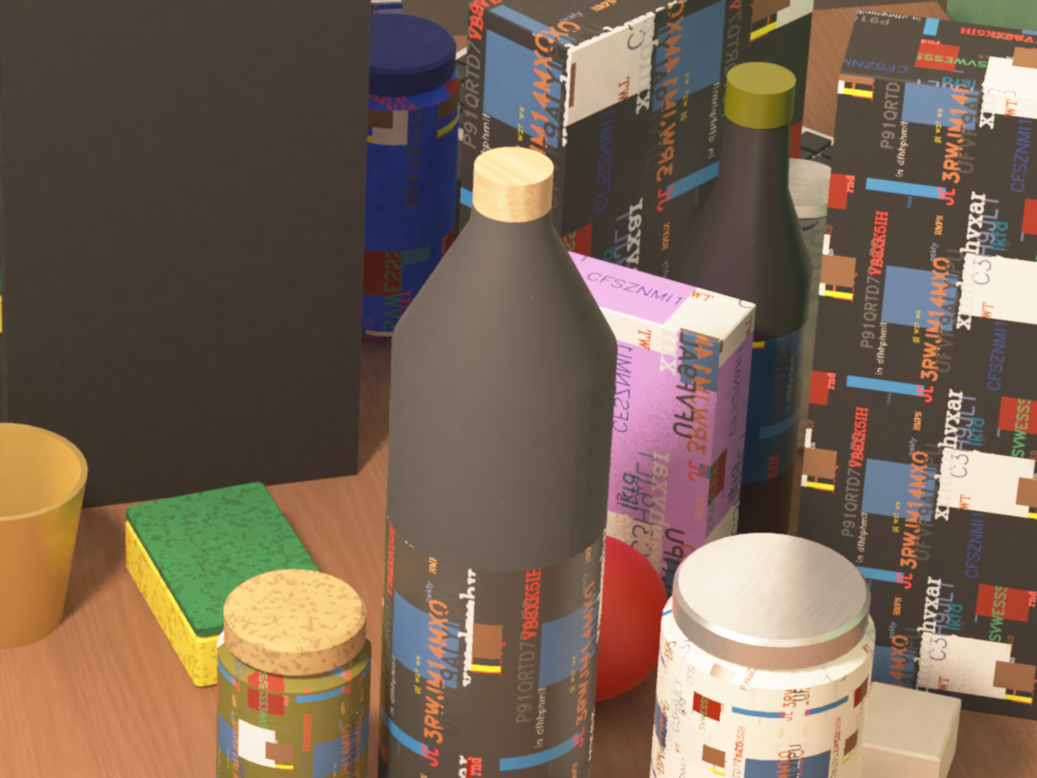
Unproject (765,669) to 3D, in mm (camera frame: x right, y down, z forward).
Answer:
(97, 111, 1725)

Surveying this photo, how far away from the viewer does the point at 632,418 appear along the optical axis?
1888mm

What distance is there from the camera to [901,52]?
1771mm

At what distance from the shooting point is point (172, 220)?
1940 mm

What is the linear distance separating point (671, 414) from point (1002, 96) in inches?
8.80

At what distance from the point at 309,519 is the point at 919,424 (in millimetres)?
320

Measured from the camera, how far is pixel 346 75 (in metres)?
1.927

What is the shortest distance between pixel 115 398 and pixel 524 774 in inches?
12.85

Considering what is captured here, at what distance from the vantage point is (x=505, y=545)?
169.6 centimetres

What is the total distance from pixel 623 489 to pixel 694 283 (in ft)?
0.326

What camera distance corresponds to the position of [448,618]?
5.639ft

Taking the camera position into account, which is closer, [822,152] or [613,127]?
[613,127]

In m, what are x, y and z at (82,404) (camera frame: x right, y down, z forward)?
(-0.197, 0.007, 1.977)

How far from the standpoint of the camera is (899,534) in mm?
1862

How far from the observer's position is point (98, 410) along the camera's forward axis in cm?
198.1

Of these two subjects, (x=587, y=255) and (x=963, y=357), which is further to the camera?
(x=587, y=255)

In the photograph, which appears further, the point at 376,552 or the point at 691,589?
the point at 376,552
